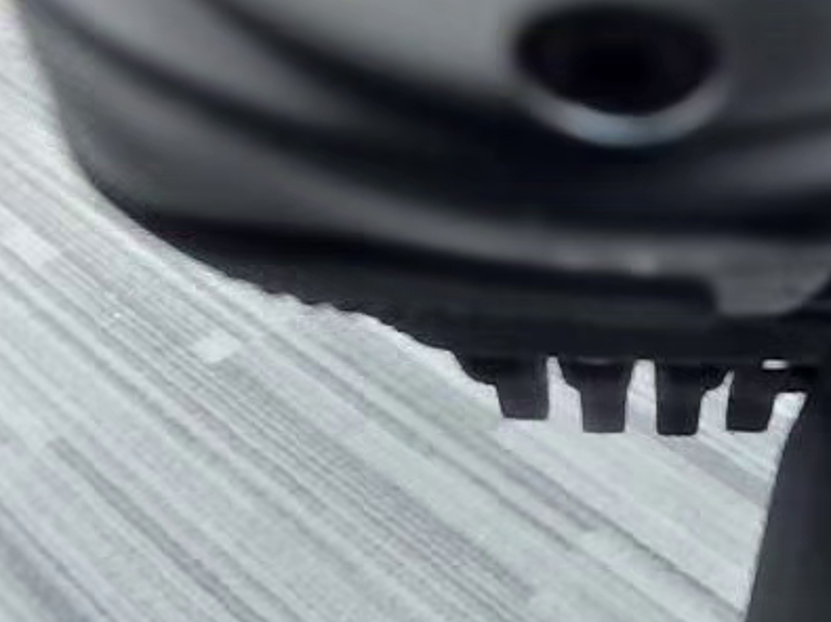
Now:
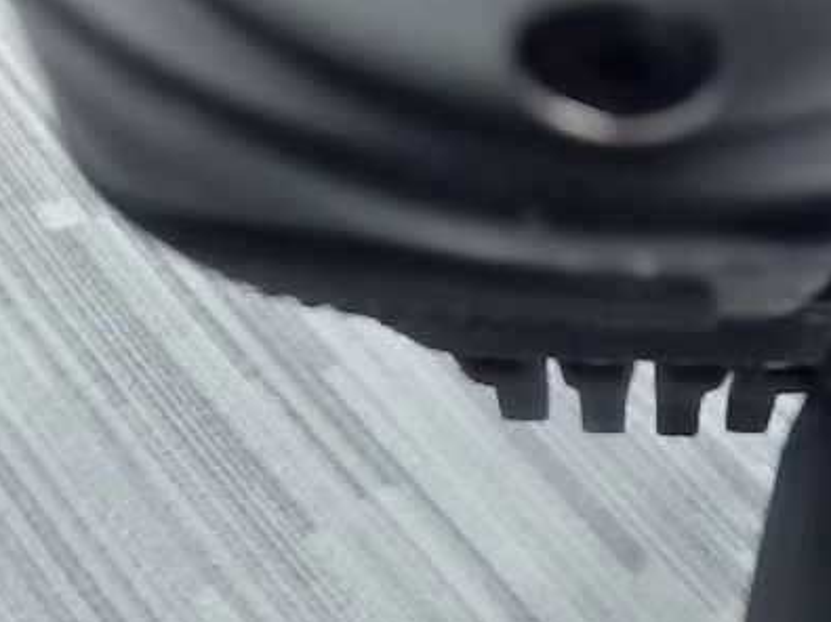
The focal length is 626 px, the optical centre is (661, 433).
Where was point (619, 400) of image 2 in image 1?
on the gripper
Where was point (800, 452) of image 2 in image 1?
on the gripper
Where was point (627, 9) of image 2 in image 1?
on the gripper
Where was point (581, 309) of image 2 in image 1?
on the gripper
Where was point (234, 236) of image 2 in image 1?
on the gripper
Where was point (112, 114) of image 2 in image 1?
on the gripper
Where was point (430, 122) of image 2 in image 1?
on the gripper
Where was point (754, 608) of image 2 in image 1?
on the gripper
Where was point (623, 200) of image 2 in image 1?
on the gripper
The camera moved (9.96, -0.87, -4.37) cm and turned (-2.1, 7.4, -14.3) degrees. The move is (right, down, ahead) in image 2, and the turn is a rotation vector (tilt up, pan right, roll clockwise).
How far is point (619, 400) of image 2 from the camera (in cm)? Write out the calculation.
In image 1: it moves with the camera, so can't triangulate
Depth by eye ≈ 11.8 cm
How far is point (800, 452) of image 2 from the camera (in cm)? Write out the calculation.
In image 1: it moves with the camera, so can't triangulate
Depth by eye ≈ 6.4 cm
